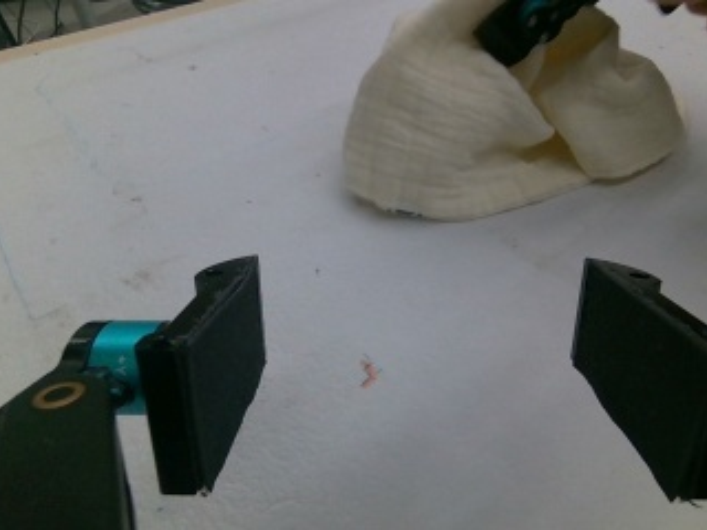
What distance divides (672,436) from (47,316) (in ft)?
0.687

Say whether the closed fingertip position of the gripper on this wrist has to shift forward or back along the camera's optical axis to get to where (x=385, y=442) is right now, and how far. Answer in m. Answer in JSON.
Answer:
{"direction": "forward", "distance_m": 0.042}

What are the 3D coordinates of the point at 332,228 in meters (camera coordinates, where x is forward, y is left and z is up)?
(0.226, 0.010, 0.017)

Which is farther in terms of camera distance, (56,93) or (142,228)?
(56,93)

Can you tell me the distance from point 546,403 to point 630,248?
3.80 inches

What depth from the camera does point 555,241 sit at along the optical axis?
0.712ft

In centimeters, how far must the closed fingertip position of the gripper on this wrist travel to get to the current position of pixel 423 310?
8.1

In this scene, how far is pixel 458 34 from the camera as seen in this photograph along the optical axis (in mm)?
211

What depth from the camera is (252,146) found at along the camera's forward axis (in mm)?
276

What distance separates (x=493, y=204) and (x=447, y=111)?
0.053 metres

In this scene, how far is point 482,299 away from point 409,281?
3.1 cm

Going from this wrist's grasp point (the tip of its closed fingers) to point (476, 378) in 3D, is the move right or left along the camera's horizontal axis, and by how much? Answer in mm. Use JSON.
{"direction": "right", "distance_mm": 29}

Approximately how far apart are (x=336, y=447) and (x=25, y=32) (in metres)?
1.801

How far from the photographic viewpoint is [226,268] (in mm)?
98

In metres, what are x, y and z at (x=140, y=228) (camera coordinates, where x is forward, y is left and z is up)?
(0.228, 0.100, 0.017)

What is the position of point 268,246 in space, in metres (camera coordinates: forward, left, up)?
(0.219, 0.038, 0.009)

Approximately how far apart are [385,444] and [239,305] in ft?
0.284

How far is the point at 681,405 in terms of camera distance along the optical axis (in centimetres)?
7.0

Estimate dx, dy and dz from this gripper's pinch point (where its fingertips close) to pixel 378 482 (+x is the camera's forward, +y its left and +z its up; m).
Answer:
(0.033, 0.007, -0.060)

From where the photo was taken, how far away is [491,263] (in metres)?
0.208

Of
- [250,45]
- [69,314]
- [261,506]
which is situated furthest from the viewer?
[250,45]

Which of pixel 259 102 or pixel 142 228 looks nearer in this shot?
pixel 142 228

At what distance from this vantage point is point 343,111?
0.301 meters

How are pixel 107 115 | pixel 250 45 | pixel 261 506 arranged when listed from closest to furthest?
pixel 261 506
pixel 107 115
pixel 250 45

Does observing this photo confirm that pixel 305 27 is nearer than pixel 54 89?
No

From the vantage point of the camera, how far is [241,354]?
0.299ft

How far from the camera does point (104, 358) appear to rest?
0.079m
